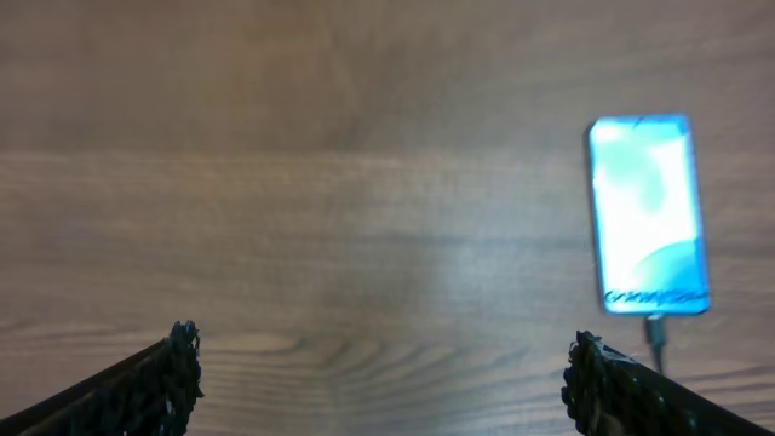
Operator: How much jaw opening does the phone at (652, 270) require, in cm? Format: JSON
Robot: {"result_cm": 9}
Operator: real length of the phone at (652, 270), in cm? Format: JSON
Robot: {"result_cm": 16}
